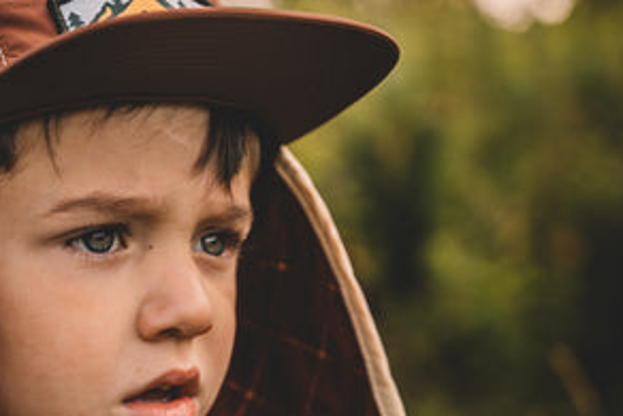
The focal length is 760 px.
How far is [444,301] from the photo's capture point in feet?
11.6

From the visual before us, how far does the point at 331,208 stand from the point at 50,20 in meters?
2.67

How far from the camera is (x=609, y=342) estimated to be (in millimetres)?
3834

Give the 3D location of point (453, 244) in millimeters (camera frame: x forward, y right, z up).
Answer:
(3383, 605, -163)

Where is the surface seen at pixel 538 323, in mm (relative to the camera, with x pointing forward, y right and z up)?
(3697, 1062, -551)

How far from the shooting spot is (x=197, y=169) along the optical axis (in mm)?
1005

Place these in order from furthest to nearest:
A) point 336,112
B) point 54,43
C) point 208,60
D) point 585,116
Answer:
point 585,116, point 336,112, point 208,60, point 54,43

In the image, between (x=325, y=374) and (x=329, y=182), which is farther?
(x=329, y=182)

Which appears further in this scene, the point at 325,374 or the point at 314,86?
the point at 325,374

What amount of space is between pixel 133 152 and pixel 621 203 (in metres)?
3.36

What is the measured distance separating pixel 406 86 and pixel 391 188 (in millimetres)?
536

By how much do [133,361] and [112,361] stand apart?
3cm

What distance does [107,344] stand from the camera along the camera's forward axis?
2.94 ft

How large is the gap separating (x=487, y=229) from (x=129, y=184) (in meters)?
3.16

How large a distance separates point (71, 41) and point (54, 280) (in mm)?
278

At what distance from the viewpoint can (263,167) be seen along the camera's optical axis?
132 cm

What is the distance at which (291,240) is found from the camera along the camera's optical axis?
57.1 inches

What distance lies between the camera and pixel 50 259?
0.90 meters

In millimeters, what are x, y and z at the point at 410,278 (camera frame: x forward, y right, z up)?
(3628, 458, -335)

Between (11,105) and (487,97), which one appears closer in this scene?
(11,105)

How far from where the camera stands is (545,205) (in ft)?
13.6

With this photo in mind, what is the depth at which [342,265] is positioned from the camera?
4.47ft

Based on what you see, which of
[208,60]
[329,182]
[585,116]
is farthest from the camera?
[585,116]
